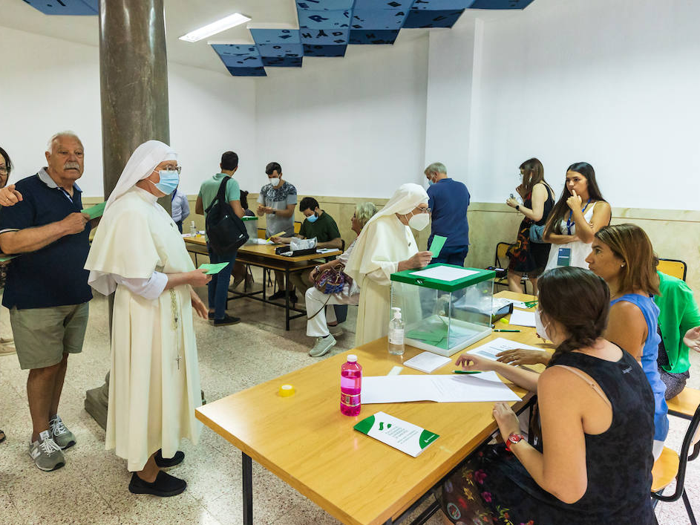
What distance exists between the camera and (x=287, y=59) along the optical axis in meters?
7.04

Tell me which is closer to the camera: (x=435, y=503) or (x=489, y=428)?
(x=489, y=428)

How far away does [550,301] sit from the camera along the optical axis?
1.42 m

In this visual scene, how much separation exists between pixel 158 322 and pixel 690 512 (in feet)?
8.17

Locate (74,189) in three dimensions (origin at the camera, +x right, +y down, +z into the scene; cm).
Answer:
(-160, -42, 238)

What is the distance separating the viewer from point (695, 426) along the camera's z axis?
5.82 ft

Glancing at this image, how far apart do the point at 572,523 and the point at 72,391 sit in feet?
11.2

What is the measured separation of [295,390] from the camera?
5.86 feet

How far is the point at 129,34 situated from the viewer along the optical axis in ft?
8.26

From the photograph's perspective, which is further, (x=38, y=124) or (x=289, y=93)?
(x=289, y=93)

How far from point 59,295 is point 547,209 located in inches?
177

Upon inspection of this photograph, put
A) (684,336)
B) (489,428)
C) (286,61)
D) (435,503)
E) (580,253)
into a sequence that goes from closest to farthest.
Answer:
(489,428)
(435,503)
(684,336)
(580,253)
(286,61)

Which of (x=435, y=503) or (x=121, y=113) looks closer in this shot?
(x=435, y=503)

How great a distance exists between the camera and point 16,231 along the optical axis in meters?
2.00

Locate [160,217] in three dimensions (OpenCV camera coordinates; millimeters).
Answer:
(-918, -218, 2024)

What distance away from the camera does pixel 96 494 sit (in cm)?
226

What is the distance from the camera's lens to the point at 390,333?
216 cm

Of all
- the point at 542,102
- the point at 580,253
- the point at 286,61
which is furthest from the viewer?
the point at 286,61

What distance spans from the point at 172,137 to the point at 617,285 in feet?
23.2

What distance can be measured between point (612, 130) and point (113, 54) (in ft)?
16.1

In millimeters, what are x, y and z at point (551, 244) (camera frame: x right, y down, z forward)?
(1997, -196, 4529)

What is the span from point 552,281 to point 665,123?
14.1 feet

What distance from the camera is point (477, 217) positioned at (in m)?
5.89
